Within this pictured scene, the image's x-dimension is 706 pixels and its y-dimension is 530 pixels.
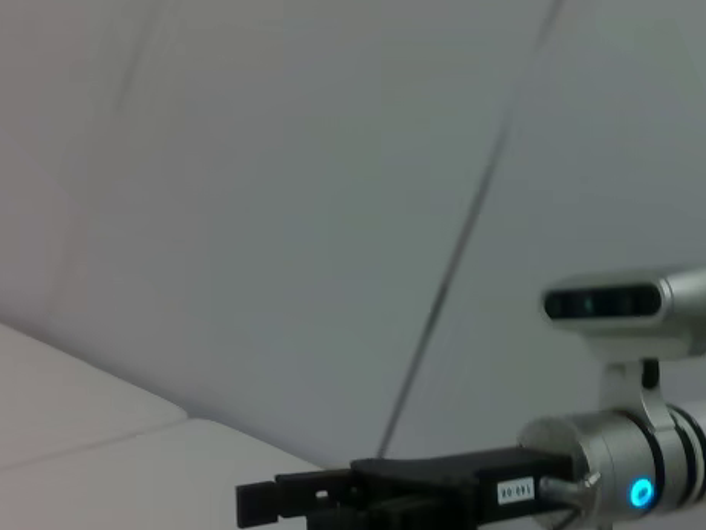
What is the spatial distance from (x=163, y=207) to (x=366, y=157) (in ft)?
0.68

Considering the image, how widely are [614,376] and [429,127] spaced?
358 millimetres

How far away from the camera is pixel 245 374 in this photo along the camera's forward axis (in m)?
0.87

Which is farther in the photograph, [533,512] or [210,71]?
[210,71]

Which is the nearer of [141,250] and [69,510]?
[69,510]

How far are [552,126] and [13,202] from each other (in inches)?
21.05

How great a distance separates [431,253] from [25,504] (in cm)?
39.2

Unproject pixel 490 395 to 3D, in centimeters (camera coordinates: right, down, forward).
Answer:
(11.9, 11.3, 79.9)

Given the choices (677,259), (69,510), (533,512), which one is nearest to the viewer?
(533,512)

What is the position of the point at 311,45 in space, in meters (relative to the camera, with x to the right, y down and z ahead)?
(-0.037, -0.199, 0.855)

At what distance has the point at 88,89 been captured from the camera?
0.93 m

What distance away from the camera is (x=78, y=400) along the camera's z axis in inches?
31.80

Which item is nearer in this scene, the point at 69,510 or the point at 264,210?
the point at 69,510

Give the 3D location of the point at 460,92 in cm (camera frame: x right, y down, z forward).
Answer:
(9.3, -14.9, 81.1)

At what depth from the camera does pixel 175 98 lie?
2.943ft

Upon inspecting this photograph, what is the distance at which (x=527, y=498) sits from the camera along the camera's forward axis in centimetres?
45.6

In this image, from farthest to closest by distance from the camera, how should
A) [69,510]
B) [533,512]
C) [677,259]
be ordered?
[677,259] → [69,510] → [533,512]

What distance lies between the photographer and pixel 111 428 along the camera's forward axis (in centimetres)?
76.6

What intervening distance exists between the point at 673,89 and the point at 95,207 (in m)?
0.54

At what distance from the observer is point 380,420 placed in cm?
82.9

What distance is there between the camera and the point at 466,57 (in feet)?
2.65

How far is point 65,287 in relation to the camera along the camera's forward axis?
93.2 centimetres

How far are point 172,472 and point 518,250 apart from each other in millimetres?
337
